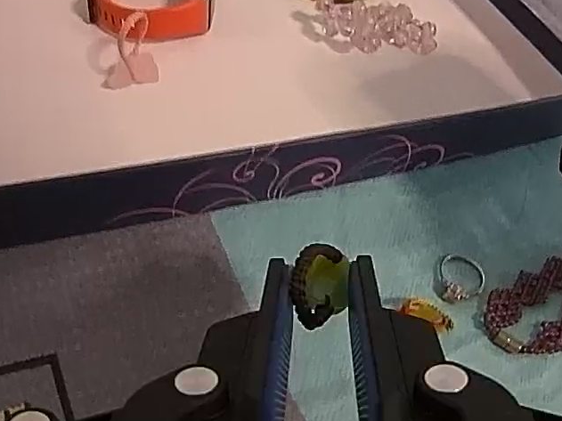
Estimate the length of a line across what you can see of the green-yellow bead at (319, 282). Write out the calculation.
Actual size ≈ 2.0 cm
Endpoints: (316, 327), (322, 244)
Size in pixels = √((322 - 316)² + (327 - 244)²) = 83 px
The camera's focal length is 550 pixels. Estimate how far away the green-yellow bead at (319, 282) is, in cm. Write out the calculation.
Depth = focal length · actual size / size in pixels = 550 · 2.0 / 83 = 13.3 cm
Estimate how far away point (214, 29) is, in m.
0.258
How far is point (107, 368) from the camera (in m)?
0.141
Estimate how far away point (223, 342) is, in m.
0.093
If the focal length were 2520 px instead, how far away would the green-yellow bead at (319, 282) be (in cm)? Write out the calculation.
Depth = focal length · actual size / size in pixels = 2520 · 2.0 / 83 = 60.7 cm
